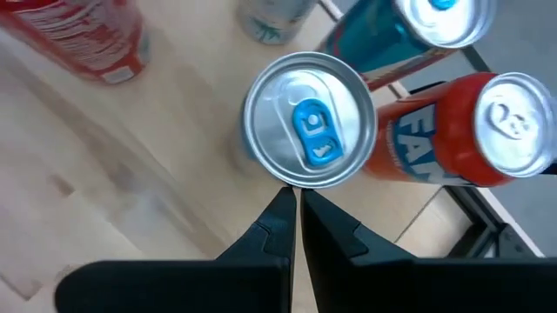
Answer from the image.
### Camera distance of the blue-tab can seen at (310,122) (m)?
0.105

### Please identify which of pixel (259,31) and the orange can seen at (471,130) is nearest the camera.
orange can seen at (471,130)

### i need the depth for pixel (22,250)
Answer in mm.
235

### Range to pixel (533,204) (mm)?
1396

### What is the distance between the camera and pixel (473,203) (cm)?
31.4

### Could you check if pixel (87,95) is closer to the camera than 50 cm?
yes

